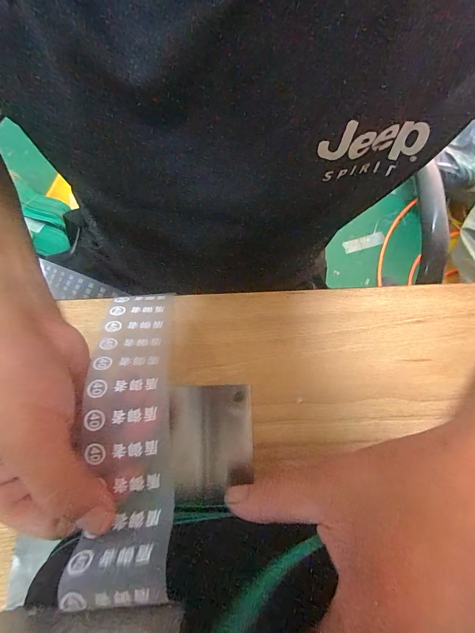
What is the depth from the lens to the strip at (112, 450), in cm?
17.9
